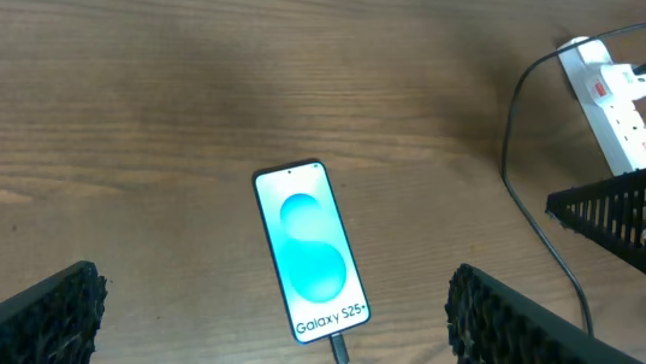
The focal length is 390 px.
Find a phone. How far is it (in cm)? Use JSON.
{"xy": [320, 283], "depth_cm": 36.0}
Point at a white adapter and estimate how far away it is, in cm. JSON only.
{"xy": [606, 84], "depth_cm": 46.8}
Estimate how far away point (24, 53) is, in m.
0.381
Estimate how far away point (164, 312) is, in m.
0.330
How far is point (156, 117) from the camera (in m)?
0.388
